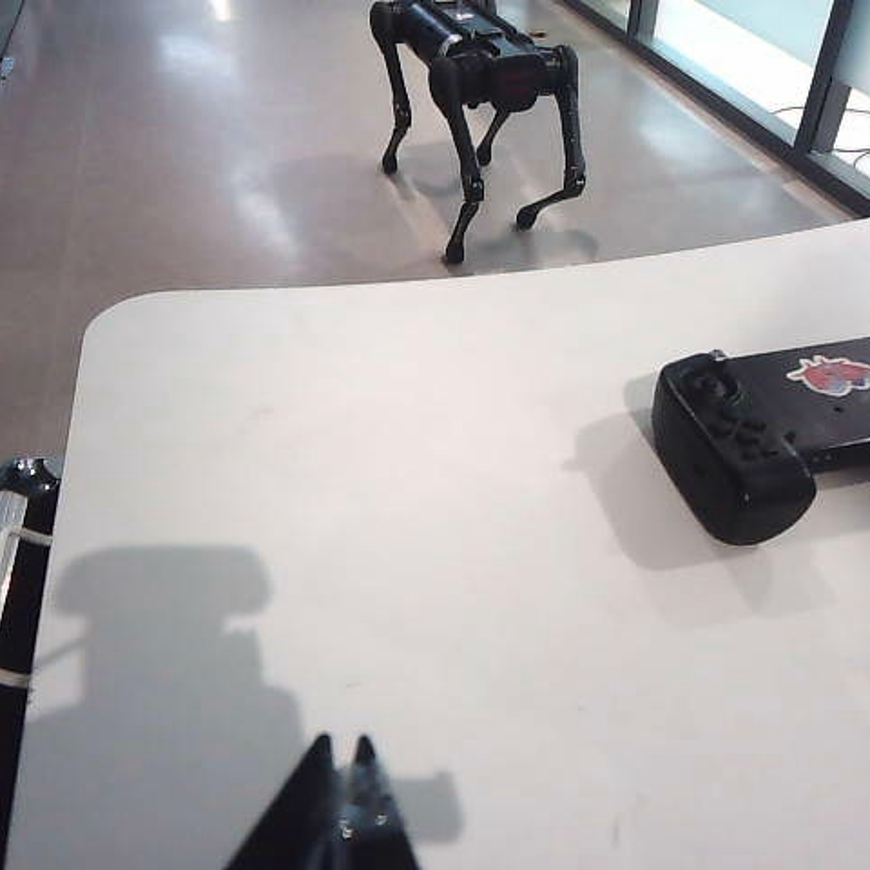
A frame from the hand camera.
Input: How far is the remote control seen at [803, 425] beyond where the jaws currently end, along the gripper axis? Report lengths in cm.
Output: 30.3 centimeters
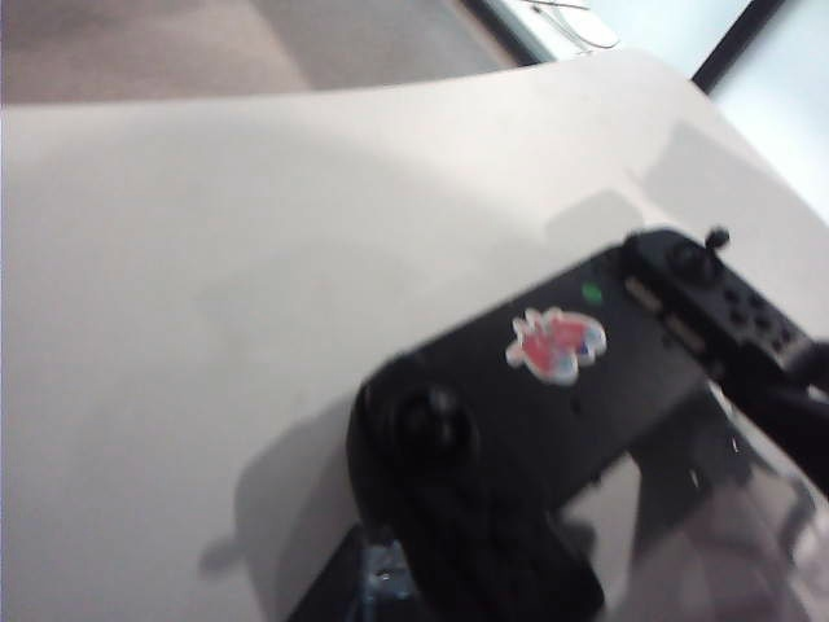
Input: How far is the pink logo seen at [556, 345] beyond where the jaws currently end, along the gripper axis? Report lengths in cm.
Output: 15.2 centimeters
